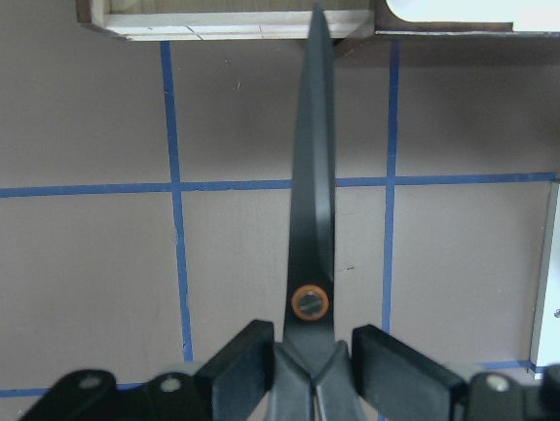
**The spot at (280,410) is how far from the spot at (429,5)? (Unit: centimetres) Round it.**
23 cm.

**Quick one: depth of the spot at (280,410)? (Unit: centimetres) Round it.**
12 cm.

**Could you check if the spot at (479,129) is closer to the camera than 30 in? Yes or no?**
Yes.

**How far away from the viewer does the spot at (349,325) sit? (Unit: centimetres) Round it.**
53 cm.

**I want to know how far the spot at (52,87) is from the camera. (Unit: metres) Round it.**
0.46 m.

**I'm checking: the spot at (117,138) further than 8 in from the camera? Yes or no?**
Yes.

